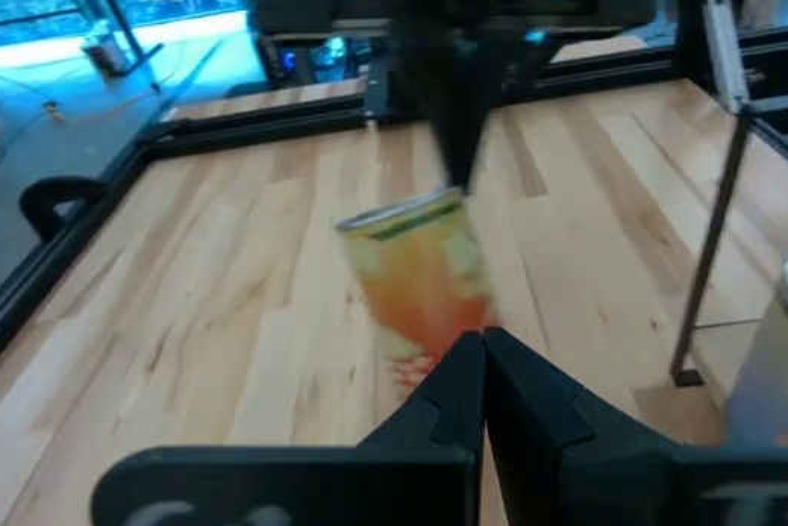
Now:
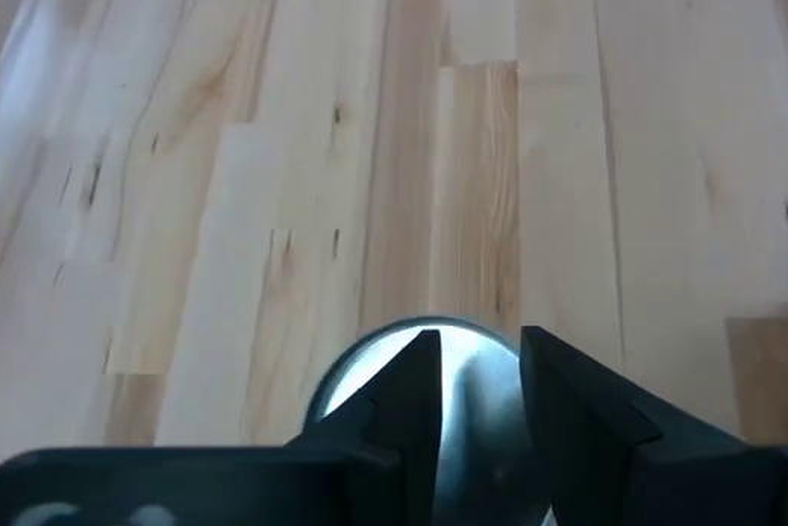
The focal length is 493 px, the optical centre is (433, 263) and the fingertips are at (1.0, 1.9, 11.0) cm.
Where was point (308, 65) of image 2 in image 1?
[327, 272]
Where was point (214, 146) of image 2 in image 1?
[257, 324]
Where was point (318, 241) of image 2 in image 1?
[339, 376]
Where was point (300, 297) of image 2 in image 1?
[326, 413]
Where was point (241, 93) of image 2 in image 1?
[278, 291]
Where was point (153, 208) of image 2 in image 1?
[206, 368]
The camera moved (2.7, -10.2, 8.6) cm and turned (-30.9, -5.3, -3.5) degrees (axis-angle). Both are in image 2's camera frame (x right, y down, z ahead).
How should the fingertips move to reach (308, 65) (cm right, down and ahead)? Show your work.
In image 1: (327, 272)
Lens distortion: small
With the camera's turn undone = (327, 272) rotated by (30.9, 5.3, 3.5) degrees = (371, -24)
Parallax in y = -24 − 65 = -89 px
Pixels from centre = -24 − 263 = -287 px
Depth = (focal length × move down − pixels from centre × move ahead) / parallax = (493 × (-10.2) − (-287) × 8.6) / (-89) = (-5028.6 − (-2468.2)) / (-89) = -2560.4 / (-89) = 28.8 cm
Right of the camera ≈ -7.4 cm
Down from the camera ≈ -11.7 cm
Offset = (right, down, depth) − fingertips = (-7.4, -11.7, 28.8) − (1.0, 1.9, 11.0) = (-8.4, -13.6, 17.8) cm
Would closing now pinch that exact spot? no
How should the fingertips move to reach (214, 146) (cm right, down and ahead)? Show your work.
In image 1: (257, 324)
Lens distortion: small
With the camera's turn undone = (257, 324) rotated by (30.9, 5.3, 3.5) degrees = (300, 37)
Parallax in y = 37 − 146 = -109 px
Pixels from centre = 37 − 263 = -226 px
Depth = (focal length × move down − pixels from centre × move ahead) / parallax = (493 × (-10.2) − (-226) × 8.6) / (-109) = (-5028.6 − (-1943.6)) / (-109) = -3085 / (-109) = 28.3 cm
Right of the camera ≈ -12.7 cm
Down from the camera ≈ -6.8 cm
Offset = (right, down, depth) − fingertips = (-12.7, -6.8, 28.3) − (1.0, 1.9, 11.0) = (-13.7, -8.7, 17.3) cm
Would closing now pinch that exact spot? no
